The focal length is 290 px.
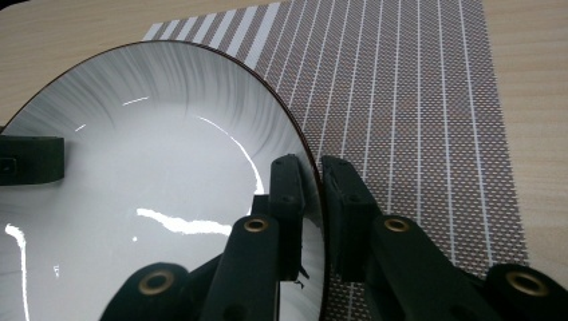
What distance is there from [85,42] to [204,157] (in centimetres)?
31.5

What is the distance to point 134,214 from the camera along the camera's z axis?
6.08 inches

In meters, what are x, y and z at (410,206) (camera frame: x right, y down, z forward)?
(0.058, 0.021, 0.133)

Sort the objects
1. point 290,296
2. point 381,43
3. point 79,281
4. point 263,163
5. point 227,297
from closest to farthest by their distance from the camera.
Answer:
point 227,297, point 290,296, point 263,163, point 79,281, point 381,43

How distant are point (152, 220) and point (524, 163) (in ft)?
0.588

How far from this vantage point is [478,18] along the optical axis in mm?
185

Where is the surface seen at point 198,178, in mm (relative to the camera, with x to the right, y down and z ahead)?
(-42, 9, 145)

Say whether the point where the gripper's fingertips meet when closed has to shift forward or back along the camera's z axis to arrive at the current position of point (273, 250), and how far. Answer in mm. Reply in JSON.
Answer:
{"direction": "back", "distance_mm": 51}

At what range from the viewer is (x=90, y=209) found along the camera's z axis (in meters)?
0.161

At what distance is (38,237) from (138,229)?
0.056m

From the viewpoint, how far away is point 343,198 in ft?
0.248

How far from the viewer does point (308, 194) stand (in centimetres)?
9.3

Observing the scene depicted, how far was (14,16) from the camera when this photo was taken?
1.603 ft

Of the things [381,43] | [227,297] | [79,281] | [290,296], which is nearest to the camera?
[227,297]

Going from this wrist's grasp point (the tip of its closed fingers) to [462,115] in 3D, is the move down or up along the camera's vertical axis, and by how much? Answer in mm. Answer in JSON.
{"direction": "up", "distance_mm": 30}

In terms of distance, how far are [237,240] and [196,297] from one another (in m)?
0.014

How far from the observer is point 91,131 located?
0.162 m

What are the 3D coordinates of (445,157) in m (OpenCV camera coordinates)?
(0.079, -0.001, 0.141)

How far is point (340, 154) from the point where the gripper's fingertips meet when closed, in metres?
0.053

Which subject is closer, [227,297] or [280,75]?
[227,297]

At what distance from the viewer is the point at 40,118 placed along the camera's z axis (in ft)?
0.487

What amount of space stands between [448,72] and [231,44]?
0.170m

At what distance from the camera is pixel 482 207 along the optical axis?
0.408ft

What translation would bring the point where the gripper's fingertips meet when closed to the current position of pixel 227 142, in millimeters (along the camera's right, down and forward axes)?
(-36, -15, 28)

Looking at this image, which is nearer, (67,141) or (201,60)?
(201,60)

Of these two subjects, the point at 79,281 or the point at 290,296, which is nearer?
the point at 290,296

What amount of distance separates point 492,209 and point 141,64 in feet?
0.563
